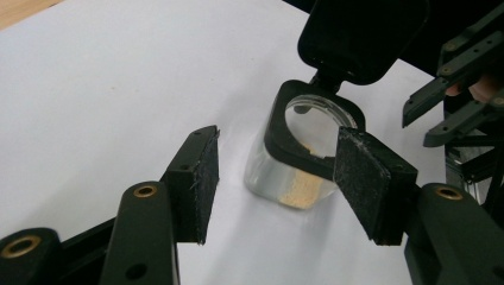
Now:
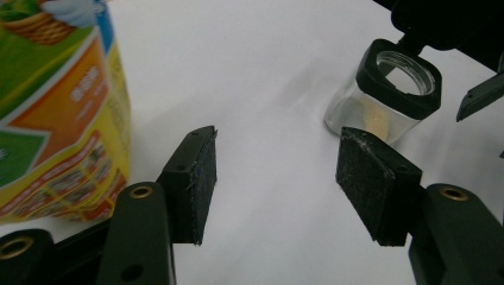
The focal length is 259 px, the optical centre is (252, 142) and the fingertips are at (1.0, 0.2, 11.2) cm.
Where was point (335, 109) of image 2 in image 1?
[254, 168]
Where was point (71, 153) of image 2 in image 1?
out of view
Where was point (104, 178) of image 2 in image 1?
out of view
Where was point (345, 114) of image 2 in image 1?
[266, 173]
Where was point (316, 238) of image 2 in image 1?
out of view
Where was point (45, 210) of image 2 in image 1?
out of view
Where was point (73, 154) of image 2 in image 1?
out of view
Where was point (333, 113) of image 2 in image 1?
[252, 172]
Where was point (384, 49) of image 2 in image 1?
[296, 94]
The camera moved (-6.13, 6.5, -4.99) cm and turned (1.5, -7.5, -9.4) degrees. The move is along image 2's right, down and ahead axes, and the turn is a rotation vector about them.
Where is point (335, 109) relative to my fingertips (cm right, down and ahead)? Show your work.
Same point in image 1: (254, 168)
Lens distortion: small
Corrected for the turn = (254, 168) rotated by (-1.5, 7.5, 9.4) degrees = (283, 178)
Disparity in y = 178 − 109 = 69 px
Pixels from centre = 178 − 142 = 36 px
Depth = (focal length × move down − pixels from centre × move ahead) ÷ disparity = (259 × 6.5 − 36 × (-4.99)) ÷ 69 = (1683.5 − (-179.64)) ÷ 69 = 1863.14 ÷ 69 = 27.0 cm
Right of the camera ≈ 8.8 cm
Down from the camera ≈ -3.4 cm
From the fingertips = (right, down, depth) − fingertips = (8.8, -3.4, 27.0) − (1.0, 0.2, 11.2) = (7.8, -3.6, 15.8) cm
Between the fingers? no
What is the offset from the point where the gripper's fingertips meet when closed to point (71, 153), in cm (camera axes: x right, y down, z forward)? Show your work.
Same point in image 1: out of view, so can't triangulate
Estimated depth ≈ 11.7 cm
Right of the camera = (x − centre x) × depth ÷ focal length = (71 − 252) × 11.7 ÷ 259 = -8.2 cm
Down from the camera = (y − centre y) × depth ÷ focal length = (153 − 142) × 11.7 ÷ 259 = 0.5 cm
From the fingertips = (right, down, depth) − fingertips = (-8.2, 0.5, 11.7) − (1.0, 0.2, 11.2) = (-9.2, 0.3, 0.5) cm
Between the fingers? no
